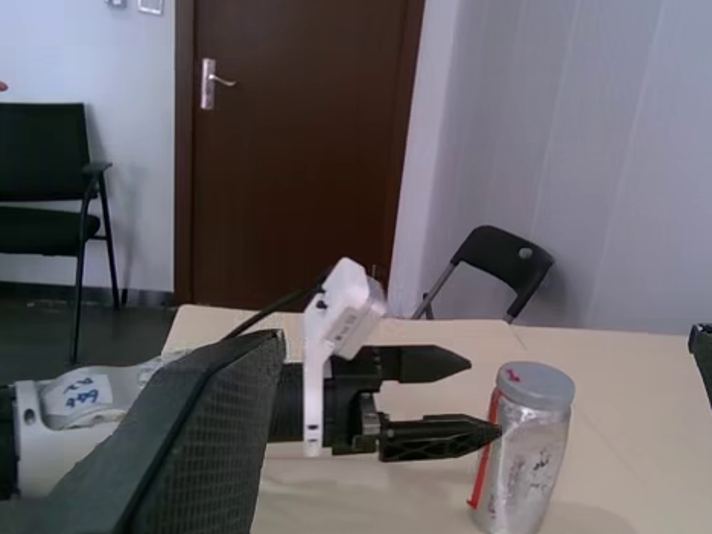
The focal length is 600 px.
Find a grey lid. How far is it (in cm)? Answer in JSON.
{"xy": [536, 385], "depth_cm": 36.8}
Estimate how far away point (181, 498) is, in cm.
6.3
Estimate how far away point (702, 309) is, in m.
0.98
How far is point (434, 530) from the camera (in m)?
0.38
